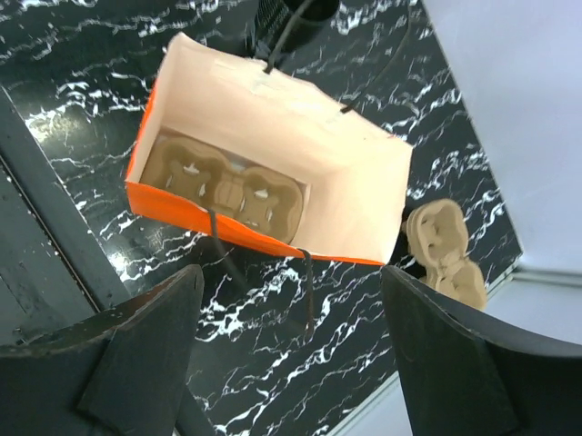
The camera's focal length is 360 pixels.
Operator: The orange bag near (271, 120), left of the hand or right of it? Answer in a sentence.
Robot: From the hand's current position, the orange bag near (271, 120) is to the left.
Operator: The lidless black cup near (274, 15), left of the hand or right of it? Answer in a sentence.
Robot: From the hand's current position, the lidless black cup near (274, 15) is to the left.
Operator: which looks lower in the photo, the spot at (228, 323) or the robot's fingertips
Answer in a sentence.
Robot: In the photo, the spot at (228, 323) appears lower than the robot's fingertips.
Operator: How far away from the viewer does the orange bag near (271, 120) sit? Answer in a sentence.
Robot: The z-distance from the camera to the orange bag near (271, 120) is 35.3 centimetres.
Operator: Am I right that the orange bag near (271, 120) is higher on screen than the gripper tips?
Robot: Yes.
